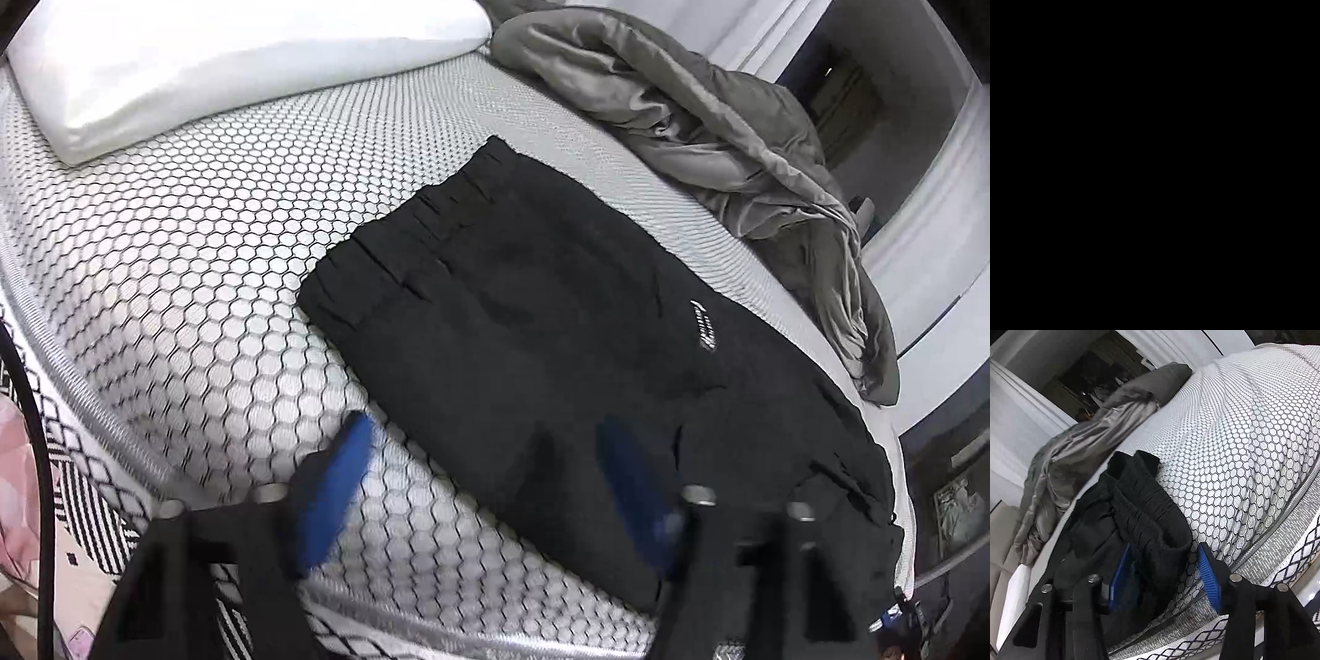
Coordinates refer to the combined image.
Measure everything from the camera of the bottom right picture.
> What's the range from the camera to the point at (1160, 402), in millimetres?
648 millimetres
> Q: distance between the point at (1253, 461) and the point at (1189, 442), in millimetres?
135 millimetres
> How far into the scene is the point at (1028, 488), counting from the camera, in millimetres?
712 millimetres
